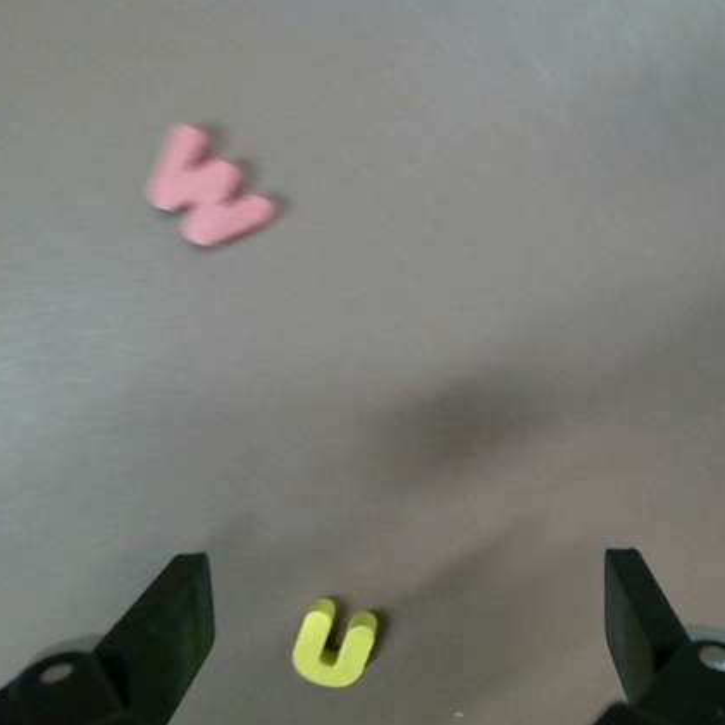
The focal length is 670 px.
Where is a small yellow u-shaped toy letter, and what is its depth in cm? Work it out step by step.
Pixel: (336, 669)
Edge pixels: (298, 633), (368, 656)
Span in the image = sqrt((368 - 298)^2 + (656 - 633)^2) = 74 px
Real span ≈ 2.4 cm
Distance from the camera = focal length * real span / span in the image = 670 * 2.4 / 74 = 21.7 cm
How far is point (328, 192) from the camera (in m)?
0.202
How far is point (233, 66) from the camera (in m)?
0.196
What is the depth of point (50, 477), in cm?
21.1
